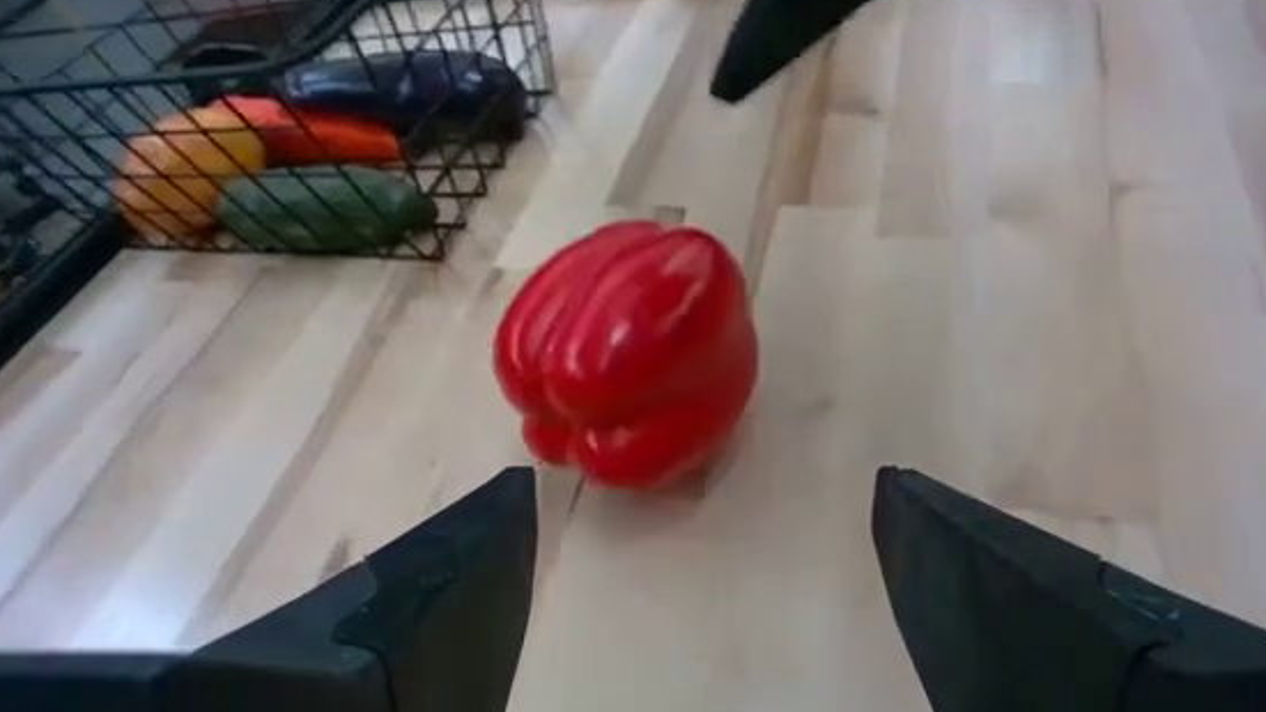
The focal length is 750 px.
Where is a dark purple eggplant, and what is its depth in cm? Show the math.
Location: (442, 95)
Opposite edges: (309, 107), (525, 92)
Size in pixels = √((525 − 309)² + (107 − 92)²) = 217 px
Physical size ≈ 13.3 cm
Distance = focal length × physical size / size in pixels = 750 × 13.3 / 217 = 46.0 cm
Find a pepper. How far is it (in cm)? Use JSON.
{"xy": [626, 334], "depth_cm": 20.5}
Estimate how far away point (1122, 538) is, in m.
0.209
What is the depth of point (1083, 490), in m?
0.221
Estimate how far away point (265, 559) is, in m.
0.277
